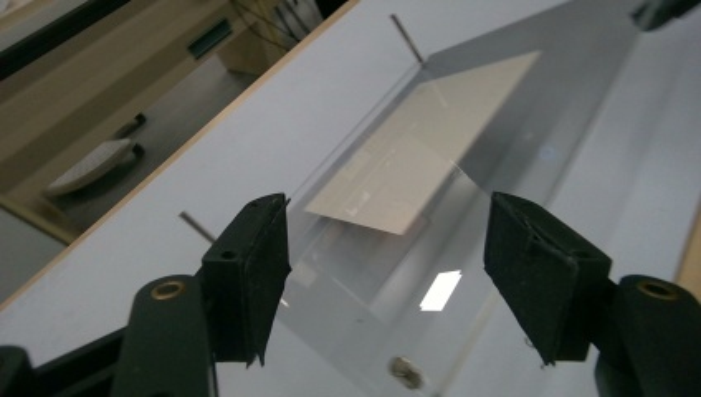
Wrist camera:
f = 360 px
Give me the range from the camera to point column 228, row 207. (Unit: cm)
approx. 37.8 cm

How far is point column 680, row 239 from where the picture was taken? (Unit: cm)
approx. 22.5 cm

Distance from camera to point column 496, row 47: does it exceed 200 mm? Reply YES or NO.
YES

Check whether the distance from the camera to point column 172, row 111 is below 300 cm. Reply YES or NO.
YES

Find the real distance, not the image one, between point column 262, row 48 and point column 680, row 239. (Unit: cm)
approx. 177.5 cm

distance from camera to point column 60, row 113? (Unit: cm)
approx. 114.3 cm

